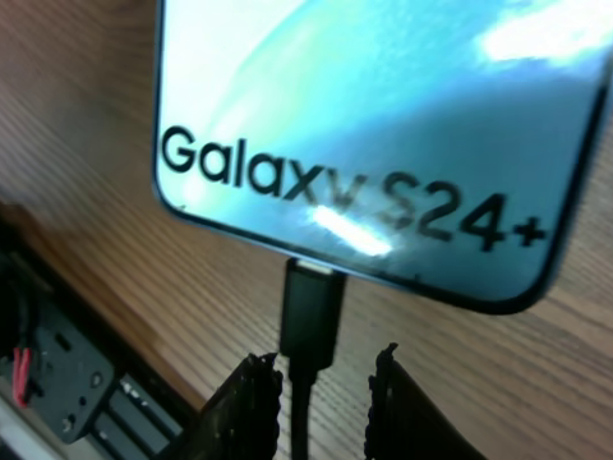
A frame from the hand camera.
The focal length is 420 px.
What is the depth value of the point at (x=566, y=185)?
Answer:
53 millimeters
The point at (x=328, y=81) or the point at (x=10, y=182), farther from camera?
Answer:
the point at (x=10, y=182)
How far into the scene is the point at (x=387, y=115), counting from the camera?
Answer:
62 millimeters
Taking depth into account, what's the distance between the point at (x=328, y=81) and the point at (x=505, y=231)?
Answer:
35 millimeters
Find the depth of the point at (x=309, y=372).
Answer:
85 millimeters
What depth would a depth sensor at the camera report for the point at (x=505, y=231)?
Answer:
57 millimeters
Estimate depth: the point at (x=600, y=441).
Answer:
198 millimeters
